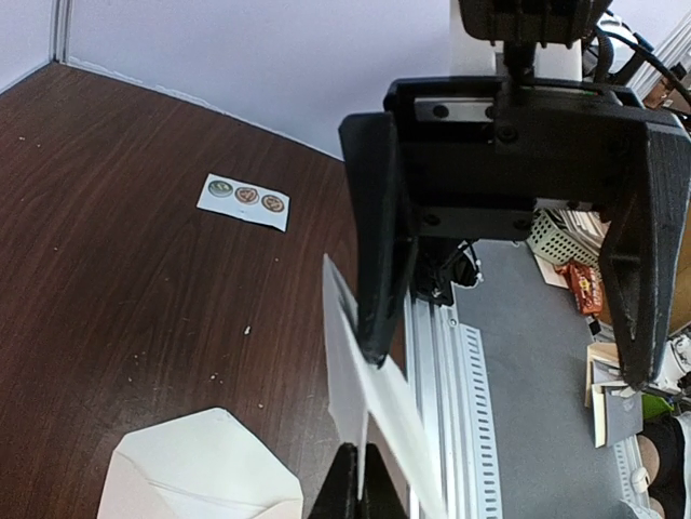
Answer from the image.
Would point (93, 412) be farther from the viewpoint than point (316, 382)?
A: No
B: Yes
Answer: A
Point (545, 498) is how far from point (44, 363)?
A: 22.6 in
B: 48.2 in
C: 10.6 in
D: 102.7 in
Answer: A
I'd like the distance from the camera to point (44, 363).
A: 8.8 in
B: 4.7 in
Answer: A
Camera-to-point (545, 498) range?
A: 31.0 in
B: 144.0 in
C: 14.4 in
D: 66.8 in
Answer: C
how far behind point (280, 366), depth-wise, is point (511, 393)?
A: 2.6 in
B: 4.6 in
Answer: B
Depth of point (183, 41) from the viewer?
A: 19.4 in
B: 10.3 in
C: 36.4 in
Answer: A
